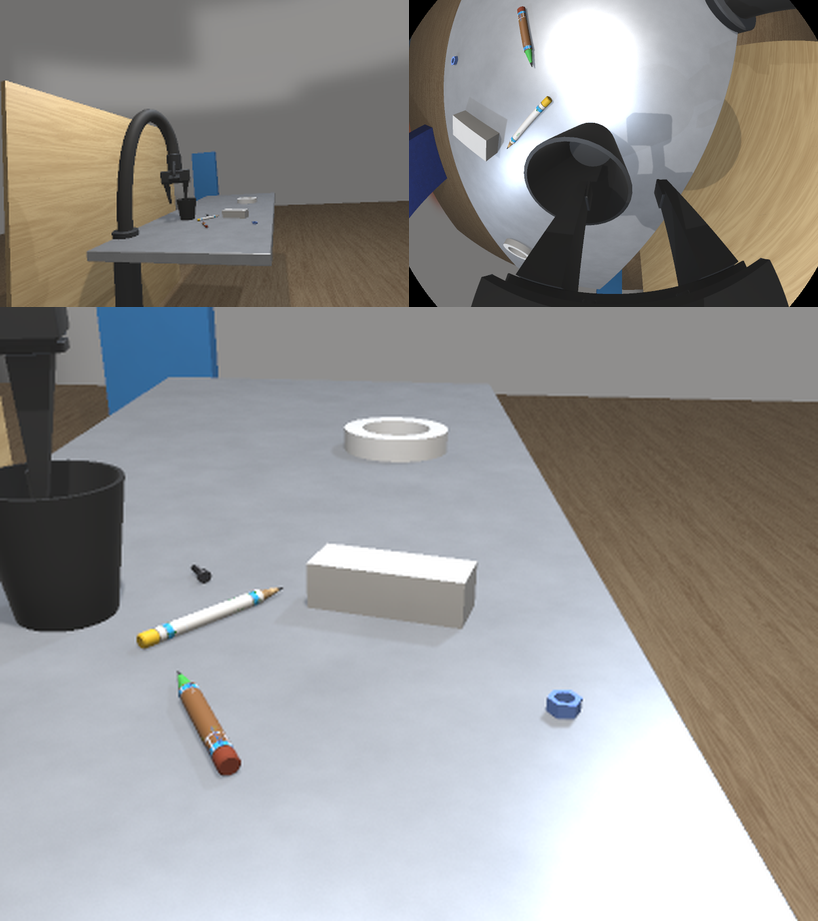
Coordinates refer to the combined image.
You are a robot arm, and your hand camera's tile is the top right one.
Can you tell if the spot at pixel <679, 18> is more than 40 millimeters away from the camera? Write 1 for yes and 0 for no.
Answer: 1
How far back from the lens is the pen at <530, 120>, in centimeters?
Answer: About 16.0 centimeters from the camera.
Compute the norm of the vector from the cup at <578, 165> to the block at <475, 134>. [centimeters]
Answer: It comes to 16.8 centimeters.
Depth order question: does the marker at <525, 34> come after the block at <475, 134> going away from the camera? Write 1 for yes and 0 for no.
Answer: 0
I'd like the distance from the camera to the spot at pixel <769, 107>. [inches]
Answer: Approximately 8.8 inches.
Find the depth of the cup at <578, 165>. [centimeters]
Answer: 18.5 centimeters from the camera.
